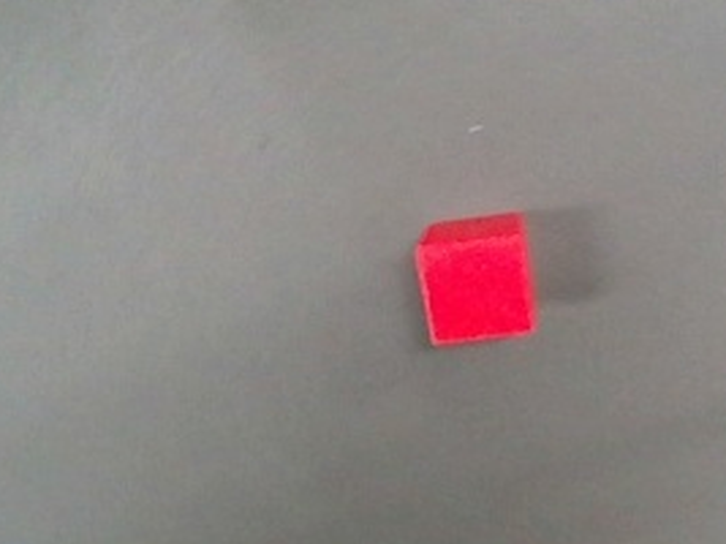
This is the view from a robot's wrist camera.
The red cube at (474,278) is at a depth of 14 in.
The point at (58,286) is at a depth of 17 in.
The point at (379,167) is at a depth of 15 in.
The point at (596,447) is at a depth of 16 in.
